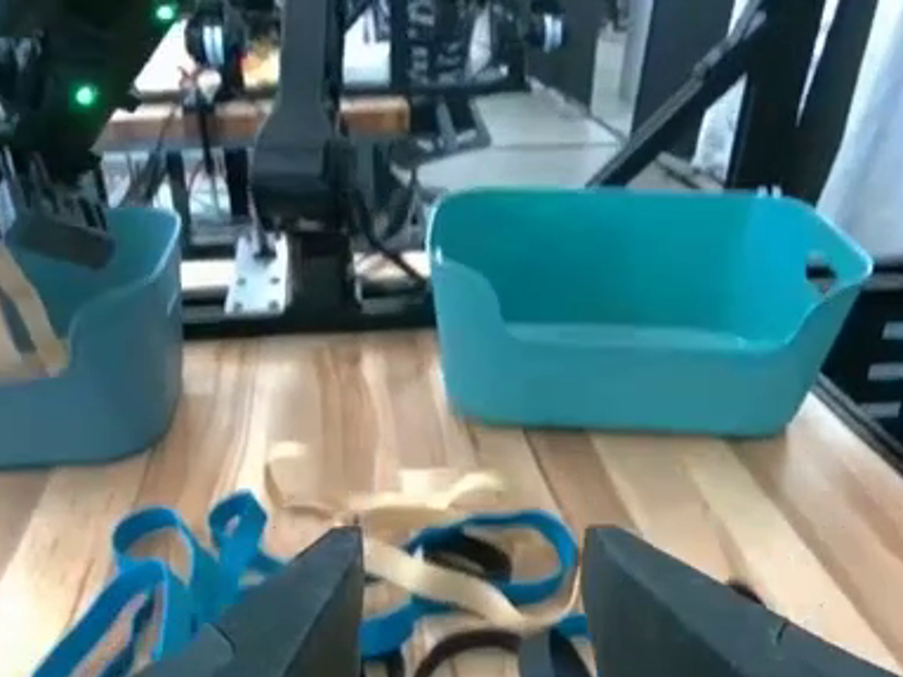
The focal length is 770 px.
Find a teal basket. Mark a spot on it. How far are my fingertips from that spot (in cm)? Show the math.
Where the fingertips would meet: pixel (483, 565), depth ≈ 11.0 cm
Teal basket: pixel (635, 317), depth ≈ 65.8 cm
Ahead = object depth - fingertip depth = 65.8 - 11.0 = 54.8 cm
Right of the fingertips ≈ 18.2 cm
Down from the fingertips ≈ -11.8 cm
Straight-line distance = √(ahead² + right² + down²) = √(54.8² + 18.2² + (-11.8)²) = 58.9 cm
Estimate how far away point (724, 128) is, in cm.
64.2
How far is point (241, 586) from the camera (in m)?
0.368
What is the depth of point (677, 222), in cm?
61.4
